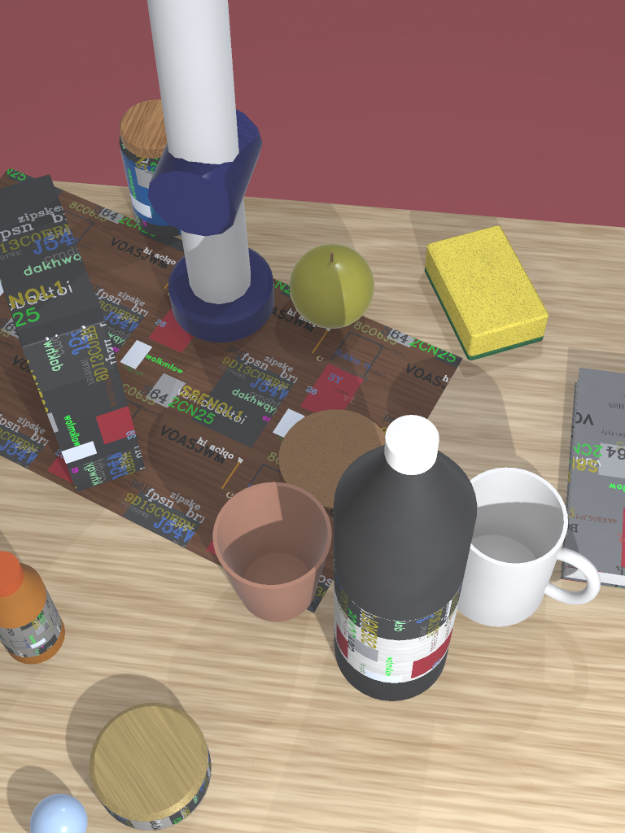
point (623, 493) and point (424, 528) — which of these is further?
point (623, 493)

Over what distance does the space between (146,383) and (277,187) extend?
1.05 meters

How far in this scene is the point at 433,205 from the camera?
6.609 feet

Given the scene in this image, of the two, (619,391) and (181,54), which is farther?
(619,391)

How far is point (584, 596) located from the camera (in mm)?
891

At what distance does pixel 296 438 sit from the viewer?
1024 millimetres

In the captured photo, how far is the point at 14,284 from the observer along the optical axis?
858 mm

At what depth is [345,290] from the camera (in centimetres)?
103.8

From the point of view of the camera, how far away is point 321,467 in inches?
39.67

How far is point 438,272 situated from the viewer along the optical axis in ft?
3.56

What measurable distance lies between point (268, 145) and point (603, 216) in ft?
1.94

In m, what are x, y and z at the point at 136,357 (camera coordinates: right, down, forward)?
(-0.160, -0.053, 1.077)

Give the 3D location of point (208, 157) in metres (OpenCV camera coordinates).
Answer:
(-0.080, -0.199, 0.912)

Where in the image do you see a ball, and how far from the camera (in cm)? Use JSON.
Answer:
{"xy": [59, 815], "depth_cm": 82.1}

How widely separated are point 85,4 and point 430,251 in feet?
4.88

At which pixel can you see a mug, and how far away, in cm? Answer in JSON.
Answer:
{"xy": [516, 536], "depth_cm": 96.3}

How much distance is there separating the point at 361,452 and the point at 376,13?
1.50 meters

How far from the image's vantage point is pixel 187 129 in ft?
2.91

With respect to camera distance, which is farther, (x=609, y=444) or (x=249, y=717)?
(x=609, y=444)
